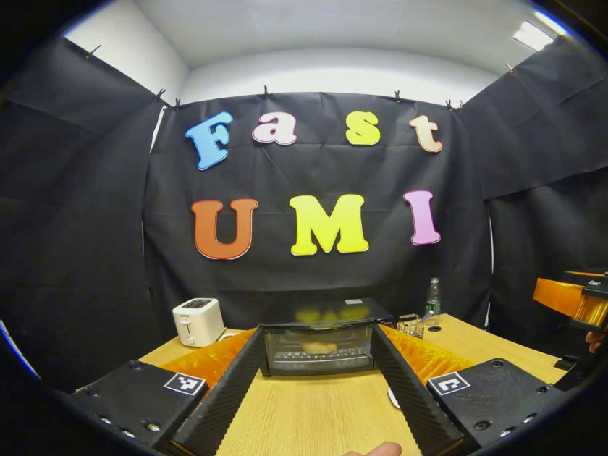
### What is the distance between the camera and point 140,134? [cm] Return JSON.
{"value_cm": 78}

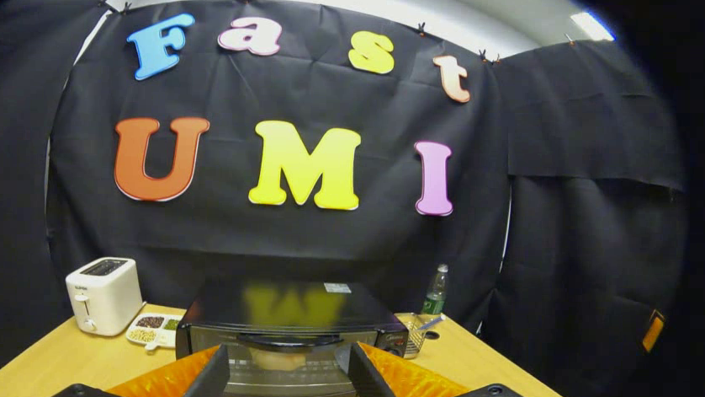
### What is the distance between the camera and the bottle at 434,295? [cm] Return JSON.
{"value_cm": 63}

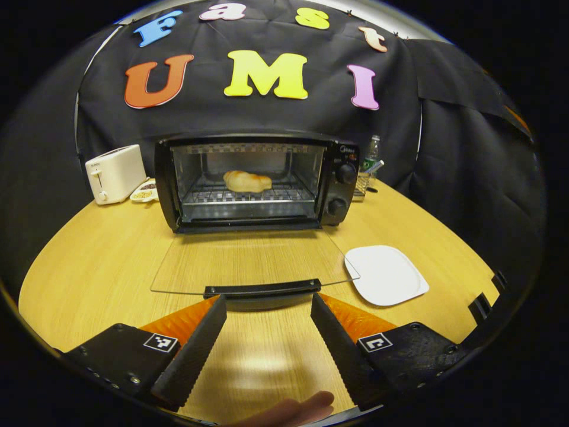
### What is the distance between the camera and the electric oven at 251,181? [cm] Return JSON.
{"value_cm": 31}

